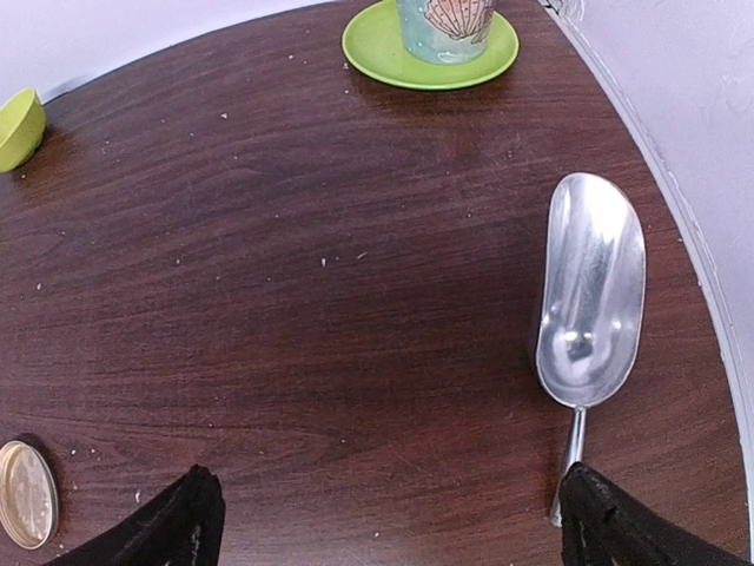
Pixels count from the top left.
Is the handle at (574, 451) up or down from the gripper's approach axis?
You'd move down.
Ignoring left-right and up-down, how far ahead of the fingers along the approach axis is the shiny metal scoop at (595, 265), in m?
Close to 0.104 m.
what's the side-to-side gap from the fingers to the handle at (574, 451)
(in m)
0.097 m to the right or so.
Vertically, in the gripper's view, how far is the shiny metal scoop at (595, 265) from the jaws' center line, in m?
Move 0.022 m up.
